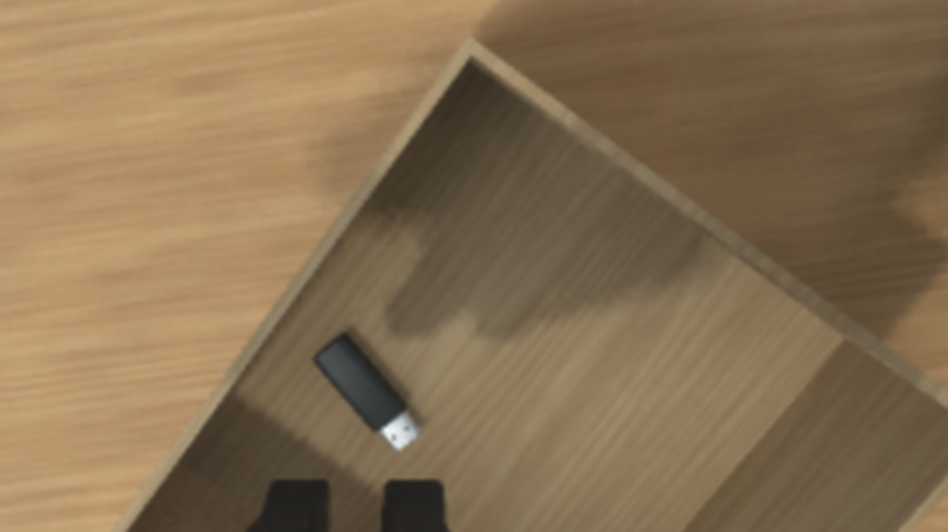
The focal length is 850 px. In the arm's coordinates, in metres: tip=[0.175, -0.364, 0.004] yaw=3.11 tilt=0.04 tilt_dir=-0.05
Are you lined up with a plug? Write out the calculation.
Plug: pixel (365, 390)
Where the gripper would land: (378, 400)
Error right in the image ≈ -0.003 m
Error up in the image ≈ 0.003 m
Image right, in the arm's axes = (cos(yaw), sin(yaw)) = (cos(3.11), sin(3.11)) = (-1.000, 0.032)
Image up, in the arm's axes = (-sin(yaw), cos(yaw)) = (-0.032, -1.000)
Move = error right × image right + error up × image up = -0.003 × (-1.000, 0.032) + 0.003 × (-0.032, -1.000) = (0.003, -0.003) m
New position = tip + move = (0.175, -0.364) + (0.003, -0.003) = (0.178, -0.367) m
Distance to move = √(0.003² + (-0.003)²) = 0.004 m
Lined up (within 0.02 m)? 0.004 < 0.02, so yes
